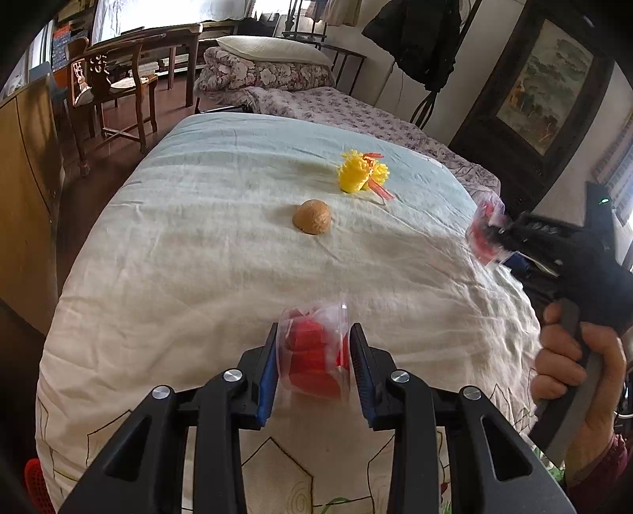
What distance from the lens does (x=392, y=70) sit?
3.717 ft

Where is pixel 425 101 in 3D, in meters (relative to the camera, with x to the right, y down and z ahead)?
(0.630, -0.979, 1.072)

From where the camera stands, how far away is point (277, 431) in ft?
0.332

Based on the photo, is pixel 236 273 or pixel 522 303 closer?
pixel 236 273

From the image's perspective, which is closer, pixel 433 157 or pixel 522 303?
pixel 522 303

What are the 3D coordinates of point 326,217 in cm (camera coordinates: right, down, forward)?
(0.7, -4.1, 18.8)

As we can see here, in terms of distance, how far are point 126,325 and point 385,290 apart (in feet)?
0.576

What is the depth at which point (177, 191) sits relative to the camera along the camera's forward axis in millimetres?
178

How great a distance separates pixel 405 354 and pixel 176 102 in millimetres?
2341

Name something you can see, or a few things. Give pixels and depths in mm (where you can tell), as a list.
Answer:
- pale quilt (198, 257): 147 mm
- wooden chair (107, 91)

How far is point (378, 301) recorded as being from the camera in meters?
0.164

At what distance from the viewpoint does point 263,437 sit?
9.7 centimetres

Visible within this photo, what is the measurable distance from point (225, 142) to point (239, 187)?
0.298ft

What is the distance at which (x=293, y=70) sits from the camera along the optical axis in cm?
104.2

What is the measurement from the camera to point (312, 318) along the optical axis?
0.109 meters

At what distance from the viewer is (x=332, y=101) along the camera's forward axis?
1143 millimetres

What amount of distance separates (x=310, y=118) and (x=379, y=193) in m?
0.739

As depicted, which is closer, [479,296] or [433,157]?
[479,296]
